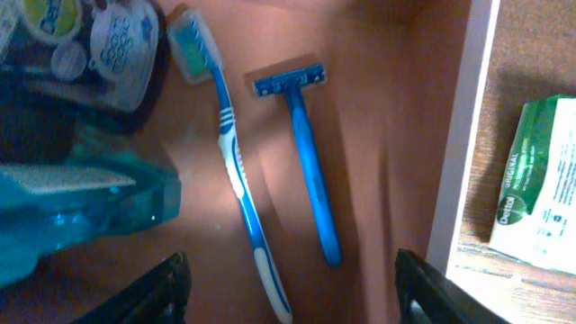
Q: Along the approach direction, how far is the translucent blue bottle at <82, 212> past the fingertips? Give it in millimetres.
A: 12 millimetres in the pointing direction.
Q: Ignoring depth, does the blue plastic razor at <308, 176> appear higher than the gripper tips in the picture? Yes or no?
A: Yes.
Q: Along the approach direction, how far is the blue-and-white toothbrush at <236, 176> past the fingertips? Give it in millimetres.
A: 83 millimetres in the pointing direction.
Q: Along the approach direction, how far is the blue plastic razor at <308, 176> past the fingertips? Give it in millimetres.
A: 82 millimetres in the pointing direction.
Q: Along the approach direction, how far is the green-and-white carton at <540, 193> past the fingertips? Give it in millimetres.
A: 58 millimetres in the pointing direction.
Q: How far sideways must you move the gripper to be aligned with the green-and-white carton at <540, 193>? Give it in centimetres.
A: Roughly 13.1 centimetres right.
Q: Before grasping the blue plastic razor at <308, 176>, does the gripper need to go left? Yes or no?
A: no
